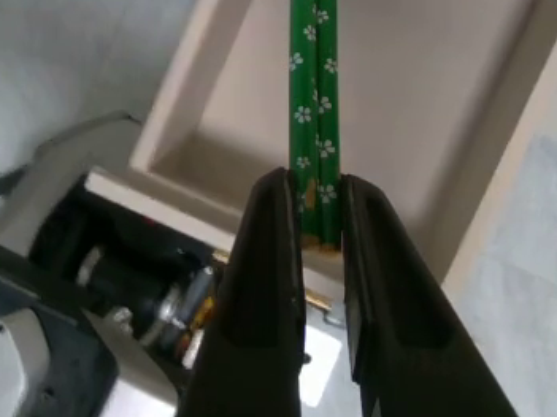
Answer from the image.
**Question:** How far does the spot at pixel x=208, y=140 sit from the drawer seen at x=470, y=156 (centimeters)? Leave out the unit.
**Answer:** 32.3

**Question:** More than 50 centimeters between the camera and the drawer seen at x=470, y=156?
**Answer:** yes

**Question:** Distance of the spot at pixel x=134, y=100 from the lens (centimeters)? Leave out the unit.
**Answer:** 102.4

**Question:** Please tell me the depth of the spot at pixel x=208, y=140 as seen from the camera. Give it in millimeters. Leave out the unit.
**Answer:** 669

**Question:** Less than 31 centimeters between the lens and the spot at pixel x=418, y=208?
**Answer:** no

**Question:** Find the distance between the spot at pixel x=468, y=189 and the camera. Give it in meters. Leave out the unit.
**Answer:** 0.561

